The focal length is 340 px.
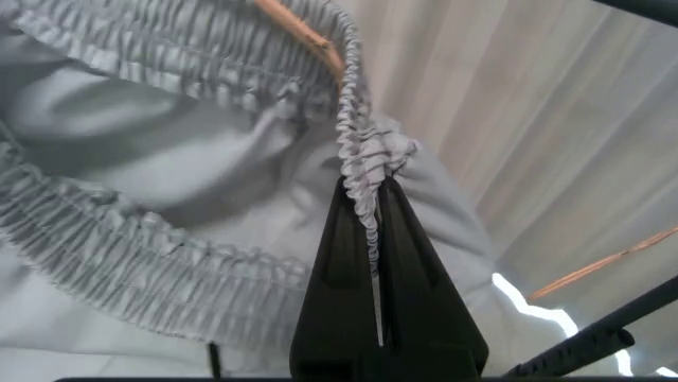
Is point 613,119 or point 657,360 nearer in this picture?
point 613,119

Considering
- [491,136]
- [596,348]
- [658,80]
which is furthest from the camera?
[491,136]

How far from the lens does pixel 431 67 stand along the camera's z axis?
983 mm

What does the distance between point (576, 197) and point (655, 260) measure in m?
0.321

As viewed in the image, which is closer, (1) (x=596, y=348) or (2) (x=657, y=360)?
(1) (x=596, y=348)

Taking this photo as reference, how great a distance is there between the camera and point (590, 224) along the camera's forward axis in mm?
1075

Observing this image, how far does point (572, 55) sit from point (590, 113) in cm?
16.4

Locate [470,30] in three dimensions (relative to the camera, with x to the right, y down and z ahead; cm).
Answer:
(34.6, -41.6, 88.2)

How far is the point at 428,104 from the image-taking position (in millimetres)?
1056

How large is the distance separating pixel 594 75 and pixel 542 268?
0.728 meters

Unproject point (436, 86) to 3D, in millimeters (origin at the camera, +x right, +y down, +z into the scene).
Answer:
(294, -308, 1010)

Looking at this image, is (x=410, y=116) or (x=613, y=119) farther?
(x=410, y=116)

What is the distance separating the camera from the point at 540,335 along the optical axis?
1.259 metres

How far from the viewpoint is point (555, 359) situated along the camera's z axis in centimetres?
55.7

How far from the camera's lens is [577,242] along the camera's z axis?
3.717 feet

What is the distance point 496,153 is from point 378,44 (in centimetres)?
48.8

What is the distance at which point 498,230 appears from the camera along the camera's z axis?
1.219 m

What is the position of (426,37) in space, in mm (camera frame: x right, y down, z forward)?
(246, -421, 940)

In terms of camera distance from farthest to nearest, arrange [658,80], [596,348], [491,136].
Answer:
[491,136] → [658,80] → [596,348]

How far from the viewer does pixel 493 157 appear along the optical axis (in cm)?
106.9

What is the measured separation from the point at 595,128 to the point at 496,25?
382 mm

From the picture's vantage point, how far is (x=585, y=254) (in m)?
1.147

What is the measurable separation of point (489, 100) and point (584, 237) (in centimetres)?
57.2
